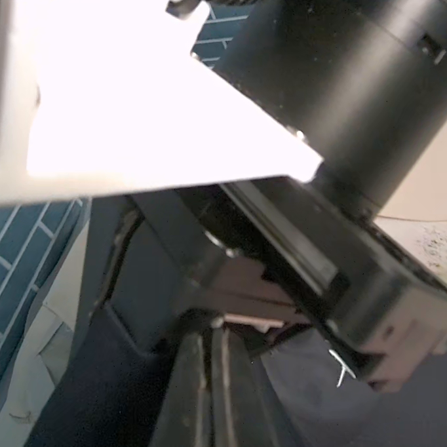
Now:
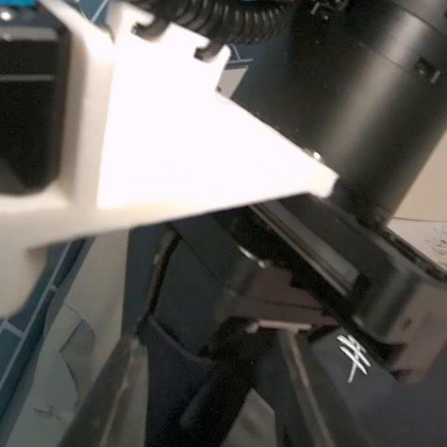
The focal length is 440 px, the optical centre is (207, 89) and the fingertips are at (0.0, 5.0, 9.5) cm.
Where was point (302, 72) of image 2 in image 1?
[291, 42]
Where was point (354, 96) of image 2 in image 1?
[347, 72]
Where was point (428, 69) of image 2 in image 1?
[432, 47]
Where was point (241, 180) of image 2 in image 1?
[211, 157]
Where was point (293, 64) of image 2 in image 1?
[282, 33]
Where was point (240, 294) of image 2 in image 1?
[203, 285]
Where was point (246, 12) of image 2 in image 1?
out of view
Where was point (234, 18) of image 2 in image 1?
out of view
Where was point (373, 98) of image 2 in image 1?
[368, 76]
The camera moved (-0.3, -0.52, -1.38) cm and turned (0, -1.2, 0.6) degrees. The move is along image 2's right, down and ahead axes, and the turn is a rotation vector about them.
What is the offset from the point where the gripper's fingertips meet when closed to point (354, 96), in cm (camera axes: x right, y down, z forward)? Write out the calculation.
In image 1: (347, 72)
Lens distortion: small, but non-square pixels can throw off triangulation
Depth by eye ≈ 10.7 cm
Right of the camera = (x − centre x) × depth ÷ focal length = (354 − 207) × 10.7 ÷ 440 = 3.6 cm
Down from the camera = (y − centre y) × depth ÷ focal length = (96 − 89) × 10.7 ÷ 440 = 0.2 cm
From the fingertips = (right, down, depth) − fingertips = (3.6, 0.2, 10.7) − (0.0, 5.0, 9.5) = (3.6, -4.8, 1.2) cm
Would the fingertips close on that exact spot? no
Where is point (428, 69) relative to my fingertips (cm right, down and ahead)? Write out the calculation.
In image 1: (432, 47)
Lens distortion: small
Without the rotation = (432, 47) rotated by (0, 1.2, -0.6) degrees = (443, 44)
Parallax in y = 44 − 69 = -25 px
Pixels from centre = 44 − 89 = -45 px
Depth = (focal length × move down − pixels from centre × move ahead) ÷ parallax = (440 × (-0.52) − (-45) × (-1.38)) ÷ (-25) = (-228.8 − 62.1) ÷ (-25) = -290.9 ÷ (-25) = 11.6 cm
Right of the camera = (x − centre x) × depth ÷ focal length = (428 − 207) × 11.6 ÷ 440 = 5.8 cm
Down from the camera = (y − centre y) × depth ÷ focal length = (69 − 89) × 11.6 ÷ 440 = -0.5 cm
From the fingertips = (right, down, depth) − fingertips = (5.8, -0.5, 11.6) − (0.0, 5.0, 9.5) = (5.8, -5.5, 2.1) cm
Would the fingertips close on that exact spot? no
